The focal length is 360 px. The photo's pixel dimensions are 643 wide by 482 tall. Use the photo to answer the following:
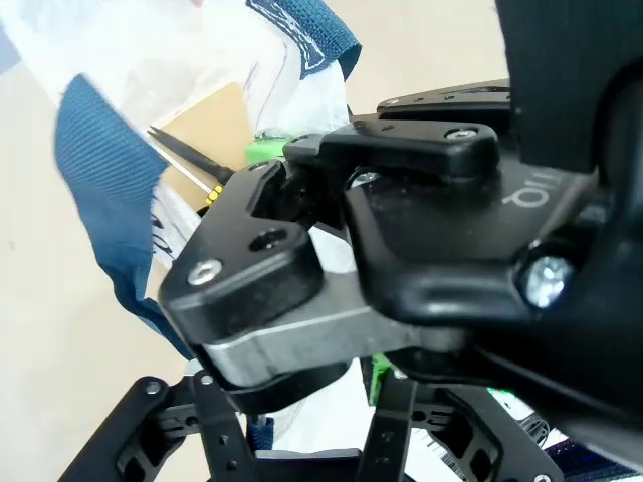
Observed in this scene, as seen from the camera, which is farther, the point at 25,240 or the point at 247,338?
the point at 25,240

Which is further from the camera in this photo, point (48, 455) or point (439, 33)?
point (439, 33)

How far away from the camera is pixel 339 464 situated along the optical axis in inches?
3.13

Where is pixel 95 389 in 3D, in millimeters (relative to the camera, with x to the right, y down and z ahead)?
(-264, 150, 335)

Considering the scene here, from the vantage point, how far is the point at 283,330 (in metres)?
0.06

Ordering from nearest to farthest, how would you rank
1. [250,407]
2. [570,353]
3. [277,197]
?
[570,353] < [250,407] < [277,197]

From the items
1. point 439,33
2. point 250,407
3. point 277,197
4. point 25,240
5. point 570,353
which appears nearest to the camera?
point 570,353

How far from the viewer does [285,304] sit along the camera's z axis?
5.8 cm

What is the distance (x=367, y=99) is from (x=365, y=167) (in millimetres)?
376

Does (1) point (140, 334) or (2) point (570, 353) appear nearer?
(2) point (570, 353)

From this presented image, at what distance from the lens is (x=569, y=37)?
0.03m

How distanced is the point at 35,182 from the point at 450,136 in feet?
1.38

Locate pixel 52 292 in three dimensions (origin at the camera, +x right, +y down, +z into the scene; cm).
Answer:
(-30.1, 3.8, 31.5)

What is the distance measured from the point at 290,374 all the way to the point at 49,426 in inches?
17.98

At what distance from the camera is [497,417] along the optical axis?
0.09 m

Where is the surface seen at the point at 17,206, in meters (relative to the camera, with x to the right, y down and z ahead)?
(-0.345, -0.057, 0.294)

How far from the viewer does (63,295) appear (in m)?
0.32

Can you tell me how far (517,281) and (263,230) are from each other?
1.65 inches

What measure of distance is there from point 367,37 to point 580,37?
0.46m

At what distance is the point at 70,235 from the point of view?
319mm

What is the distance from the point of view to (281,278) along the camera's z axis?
0.06 metres

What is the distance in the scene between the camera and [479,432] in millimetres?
82

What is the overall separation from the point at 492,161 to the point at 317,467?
0.258 feet
